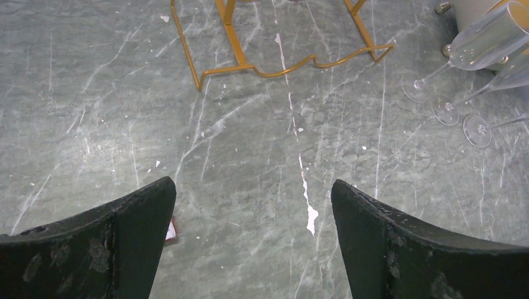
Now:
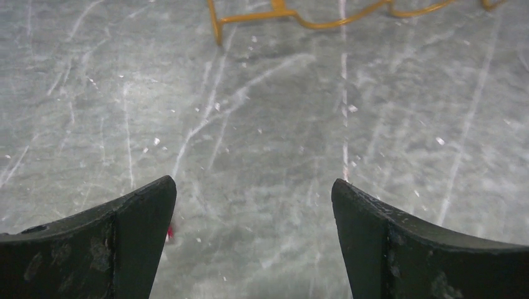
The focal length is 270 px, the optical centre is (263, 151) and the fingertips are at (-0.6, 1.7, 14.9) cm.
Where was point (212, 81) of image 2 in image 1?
[196, 117]
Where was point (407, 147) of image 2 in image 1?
[342, 153]
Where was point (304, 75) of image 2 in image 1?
[263, 109]
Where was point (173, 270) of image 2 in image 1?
[179, 264]
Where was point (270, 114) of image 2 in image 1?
[242, 137]
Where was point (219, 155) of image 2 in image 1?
[208, 170]
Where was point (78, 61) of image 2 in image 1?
[91, 107]
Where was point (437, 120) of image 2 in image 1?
[359, 133]
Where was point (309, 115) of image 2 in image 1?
[270, 136]
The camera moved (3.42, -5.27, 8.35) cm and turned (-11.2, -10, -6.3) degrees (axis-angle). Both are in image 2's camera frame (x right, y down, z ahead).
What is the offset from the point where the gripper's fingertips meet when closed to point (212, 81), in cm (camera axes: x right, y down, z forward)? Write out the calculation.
Same point in image 1: (196, 117)
Lens distortion: small
Corrected for the turn = (196, 117) rotated by (11.2, 10, 6.3) degrees = (250, 58)
Shift in x = 250 - 212 = 38 px
Pixels from centre = 250 - 263 = -13 px
Depth = (focal length × move right - pixels from centre × move ahead) / shift = (270 × 3.42 - (-13) × 8.35) / 38 = (923.4 - (-108.55)) / 38 = 1031.95 / 38 = 27.2 cm
Right of the camera = (x - centre x) × depth / focal length = (212 - 263) × 27.2 / 270 = -5.1 cm
Down from the camera = (y - centre y) × depth / focal length = (81 - 151) × 27.2 / 270 = -7.1 cm
From the fingertips = (right, down, depth) - fingertips = (-5.1, -7.1, 27.2) - (-0.6, 1.7, 14.9) = (-4.5, -8.8, 12.3) cm
Between the fingers? no
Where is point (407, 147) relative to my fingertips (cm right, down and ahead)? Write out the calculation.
Same point in image 1: (342, 153)
Lens distortion: small
Corrected for the turn = (342, 153) rotated by (11.2, 10, 6.3) degrees = (401, 110)
Shift in y = 110 - 147 = -37 px
Pixels from centre = 110 - 151 = -41 px
Depth = (focal length × move down - pixels from centre × move ahead) / shift = (270 × (-5.27) - (-41) × 8.35) / (-37) = (-1422.9 - (-342.35)) / (-37) = -1080.55 / (-37) = 29.2 cm
Right of the camera = (x - centre x) × depth / focal length = (407 - 263) × 29.2 / 270 = 15.6 cm
Down from the camera = (y - centre y) × depth / focal length = (147 - 151) × 29.2 / 270 = -0.4 cm
From the fingertips = (right, down, depth) - fingertips = (15.6, -0.4, 29.2) - (-0.6, 1.7, 14.9) = (16.2, -2.1, 14.3) cm
Between the fingers? no
